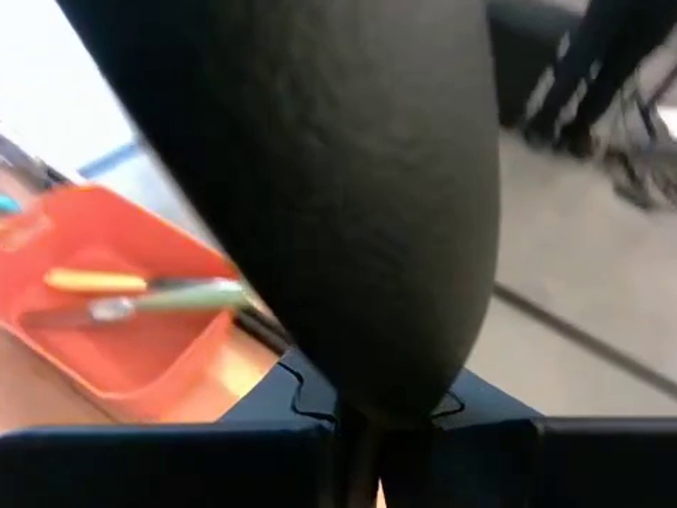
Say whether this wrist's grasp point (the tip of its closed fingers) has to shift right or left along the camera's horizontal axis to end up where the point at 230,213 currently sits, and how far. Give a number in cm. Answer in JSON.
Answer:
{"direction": "left", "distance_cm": 1.7}

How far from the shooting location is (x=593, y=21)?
1999 mm

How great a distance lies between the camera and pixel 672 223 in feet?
7.53

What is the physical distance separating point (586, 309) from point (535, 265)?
0.804ft

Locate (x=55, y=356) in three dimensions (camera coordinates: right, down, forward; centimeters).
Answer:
(-24.2, 8.8, 38.0)

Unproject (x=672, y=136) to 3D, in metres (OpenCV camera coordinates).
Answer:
(1.788, -0.632, 2.527)

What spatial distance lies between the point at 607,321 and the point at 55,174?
6.154 ft

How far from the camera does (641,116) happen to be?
2.74 metres

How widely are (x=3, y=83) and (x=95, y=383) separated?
0.49 m

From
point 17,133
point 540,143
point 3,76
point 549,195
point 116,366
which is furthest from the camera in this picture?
point 540,143

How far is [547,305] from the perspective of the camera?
5.802ft

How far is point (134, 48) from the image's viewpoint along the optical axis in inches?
1.66

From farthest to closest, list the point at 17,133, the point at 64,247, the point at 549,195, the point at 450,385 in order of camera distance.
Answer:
the point at 549,195 → the point at 17,133 → the point at 64,247 → the point at 450,385

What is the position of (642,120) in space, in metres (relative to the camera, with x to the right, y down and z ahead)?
(1.760, -0.773, 2.724)

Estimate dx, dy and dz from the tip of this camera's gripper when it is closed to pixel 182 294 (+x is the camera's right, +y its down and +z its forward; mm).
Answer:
(-133, 15, 261)

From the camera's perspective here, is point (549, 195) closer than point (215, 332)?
No

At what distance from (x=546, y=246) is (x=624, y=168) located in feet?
3.07

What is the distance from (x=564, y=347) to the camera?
1.64 metres

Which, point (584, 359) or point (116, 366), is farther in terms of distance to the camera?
point (584, 359)

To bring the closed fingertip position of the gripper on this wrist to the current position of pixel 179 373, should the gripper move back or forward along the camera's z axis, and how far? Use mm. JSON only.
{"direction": "forward", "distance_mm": 226}

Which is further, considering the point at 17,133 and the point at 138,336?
the point at 17,133

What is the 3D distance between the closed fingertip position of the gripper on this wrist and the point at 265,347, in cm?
34.0

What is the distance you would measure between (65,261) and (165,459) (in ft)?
1.55

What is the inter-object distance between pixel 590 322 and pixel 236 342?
1.69 meters

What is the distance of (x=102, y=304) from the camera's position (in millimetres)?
379

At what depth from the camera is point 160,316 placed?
1.399 ft

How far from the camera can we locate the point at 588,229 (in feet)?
6.98
